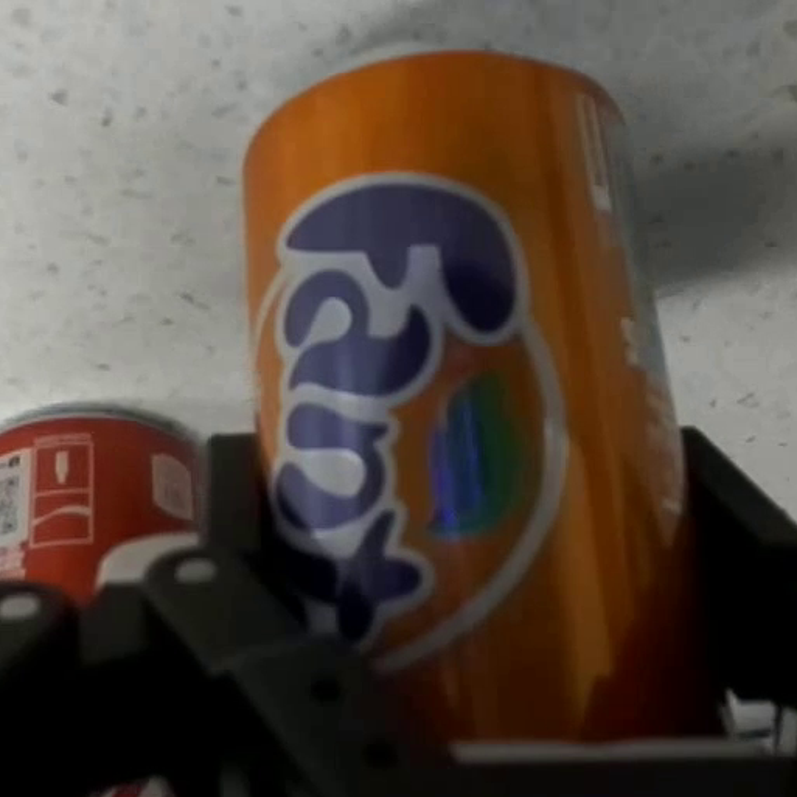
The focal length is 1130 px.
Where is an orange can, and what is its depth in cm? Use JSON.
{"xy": [466, 424], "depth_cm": 13.2}
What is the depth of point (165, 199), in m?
0.193
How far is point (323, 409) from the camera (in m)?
0.140
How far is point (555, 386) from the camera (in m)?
0.134
